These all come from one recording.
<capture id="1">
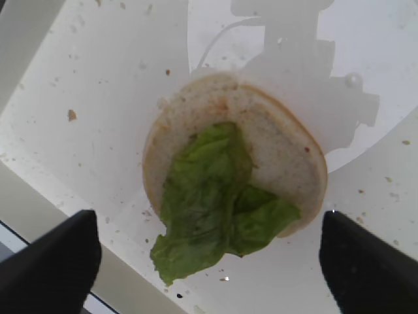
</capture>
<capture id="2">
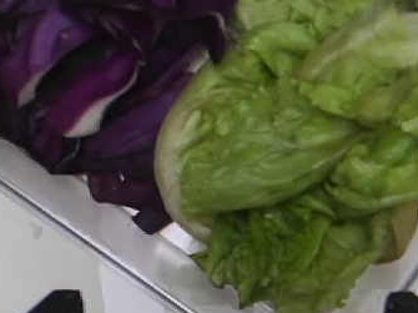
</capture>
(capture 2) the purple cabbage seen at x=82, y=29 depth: 21.2 cm
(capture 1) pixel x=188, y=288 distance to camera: 20.8 cm
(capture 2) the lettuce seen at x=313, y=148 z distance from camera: 19.9 cm
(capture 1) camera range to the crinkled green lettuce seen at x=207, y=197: 14.3 cm
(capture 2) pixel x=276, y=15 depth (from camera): 21.4 cm
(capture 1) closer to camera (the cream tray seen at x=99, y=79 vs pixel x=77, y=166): the cream tray seen at x=99, y=79
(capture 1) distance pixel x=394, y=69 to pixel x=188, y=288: 17.0 cm
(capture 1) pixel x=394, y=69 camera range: 13.1 cm
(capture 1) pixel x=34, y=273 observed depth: 7.9 cm
